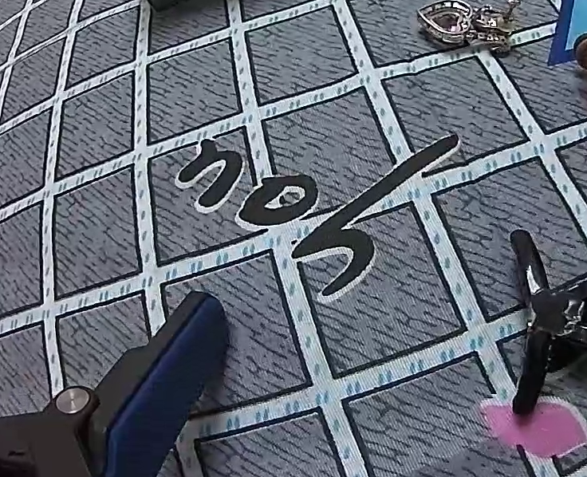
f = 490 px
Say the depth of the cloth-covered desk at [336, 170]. Its depth is about 13.7 centimeters.
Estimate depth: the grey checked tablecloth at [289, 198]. About 13.6 centimeters.
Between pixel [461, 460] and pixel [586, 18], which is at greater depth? Probably pixel [586, 18].
